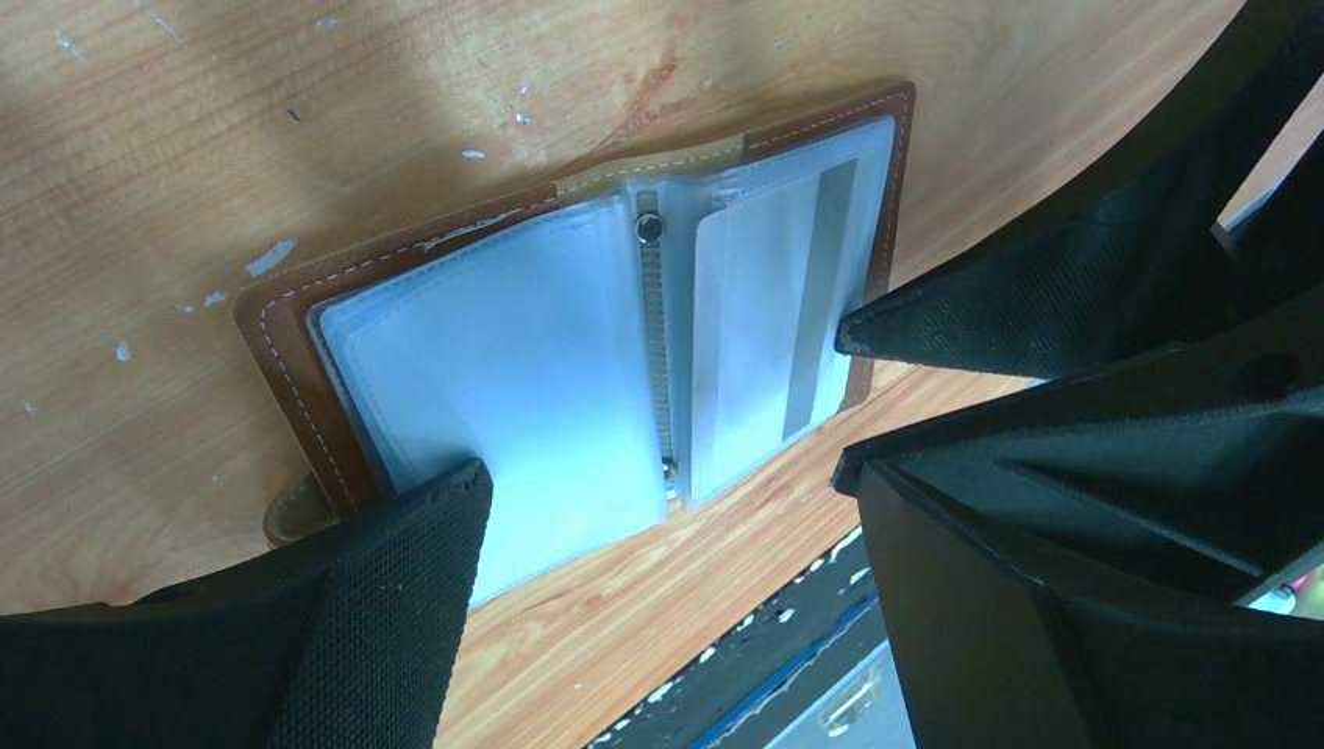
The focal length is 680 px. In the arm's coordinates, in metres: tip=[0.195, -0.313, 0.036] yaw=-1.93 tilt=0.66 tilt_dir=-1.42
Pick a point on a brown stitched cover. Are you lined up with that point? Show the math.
Brown stitched cover: pixel (274, 305)
Going straight down, the gripper lands at: (628, 423)
Error right in the image ≈ -0.063 m
Error up in the image ≈ 0.047 m
Image right, in the arm's axes = (cos(yaw), sin(yaw)) = (cos(-1.93), sin(-1.93)) = (-0.352, -0.936)
Image up, in the arm's axes = (-sin(yaw), cos(yaw)) = (0.936, -0.352)
Move = error right * image right + error up * image up = -0.063 * (-0.352, -0.936) + 0.047 * (0.936, -0.352) = (0.066, 0.042) m
Target = tip + move = (0.195, -0.313) + (0.066, 0.042) = (0.261, -0.271) m
Distance to move = sqrt(0.066^2 + 0.042^2) = 0.078 m
Lined up (within 0.02 m)? 0.078 >= 0.02, so no
